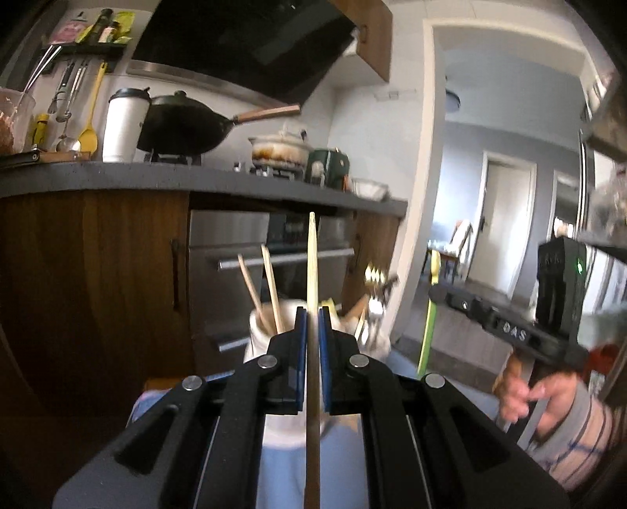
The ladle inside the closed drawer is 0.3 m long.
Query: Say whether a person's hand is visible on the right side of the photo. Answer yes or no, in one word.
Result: Yes
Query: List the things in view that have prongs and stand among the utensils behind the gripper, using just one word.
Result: Forks
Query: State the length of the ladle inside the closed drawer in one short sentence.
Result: The ladle is 0.3 m long.
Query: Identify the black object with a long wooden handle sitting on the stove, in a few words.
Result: A wok with a lid
Query: how much farther is pixel (x=456, y=167) compared to pixel (x=119, y=376)
I need it in inches. Round it.
Result: 104 inches, approximately.
Query: From the viewpoint of this shot, is the point near (x=263, y=333) under 10 inches away? Reply YES or NO.
Result: YES
Query: The doorway near (x=506, y=219) or pixel (x=337, y=129): which one is nearer the camera?
Result: Pixel (x=337, y=129) is closest.
